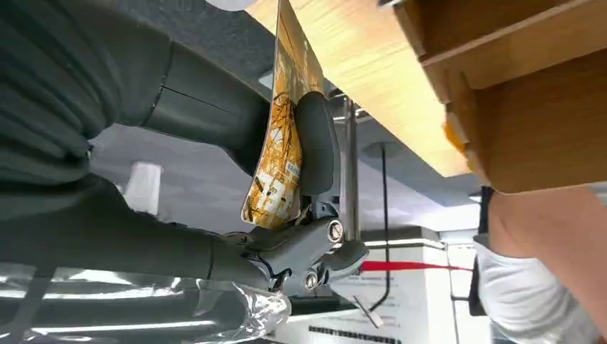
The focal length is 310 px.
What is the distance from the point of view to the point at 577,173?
5.58 inches

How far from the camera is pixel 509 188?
157mm

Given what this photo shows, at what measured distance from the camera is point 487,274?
0.606 m

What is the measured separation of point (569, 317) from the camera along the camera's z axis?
522 millimetres

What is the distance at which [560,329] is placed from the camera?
1.718 ft

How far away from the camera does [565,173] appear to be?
0.145 m

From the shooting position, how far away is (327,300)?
113.3 cm
